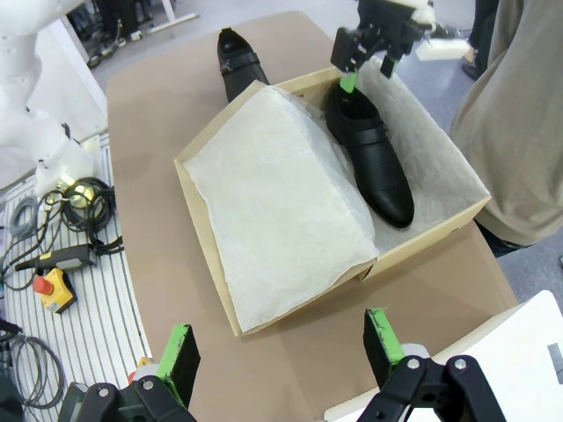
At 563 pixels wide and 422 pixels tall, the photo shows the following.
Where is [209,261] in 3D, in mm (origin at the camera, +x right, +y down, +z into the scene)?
(-108, 66, 466)

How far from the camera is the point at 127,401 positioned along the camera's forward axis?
84mm

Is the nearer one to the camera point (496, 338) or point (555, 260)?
point (496, 338)

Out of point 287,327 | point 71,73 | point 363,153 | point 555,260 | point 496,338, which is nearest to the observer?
point 496,338

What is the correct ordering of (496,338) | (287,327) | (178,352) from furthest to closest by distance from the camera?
(287,327) → (496,338) → (178,352)

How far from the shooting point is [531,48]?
0.339 m

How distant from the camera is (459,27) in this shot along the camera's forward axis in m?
2.313

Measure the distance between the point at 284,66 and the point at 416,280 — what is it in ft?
1.819

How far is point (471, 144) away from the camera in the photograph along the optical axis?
573 millimetres

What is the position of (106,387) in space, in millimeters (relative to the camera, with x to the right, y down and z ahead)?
(-58, 56, 83)

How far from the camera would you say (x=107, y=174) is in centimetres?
77.3

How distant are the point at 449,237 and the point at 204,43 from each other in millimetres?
773

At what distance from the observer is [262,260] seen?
1.509ft

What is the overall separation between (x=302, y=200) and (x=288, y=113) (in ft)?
0.467

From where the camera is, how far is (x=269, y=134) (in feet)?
1.586

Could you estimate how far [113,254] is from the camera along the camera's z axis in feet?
2.225

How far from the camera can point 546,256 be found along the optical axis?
4.192 feet

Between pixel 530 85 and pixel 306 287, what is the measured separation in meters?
0.490

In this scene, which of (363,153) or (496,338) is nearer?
(496,338)

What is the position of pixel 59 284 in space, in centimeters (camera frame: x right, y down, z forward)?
(-50.9, 15.4, 59.3)

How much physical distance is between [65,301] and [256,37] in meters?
0.827

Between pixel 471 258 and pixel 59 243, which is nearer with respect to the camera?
pixel 471 258

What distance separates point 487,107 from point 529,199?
0.622 ft
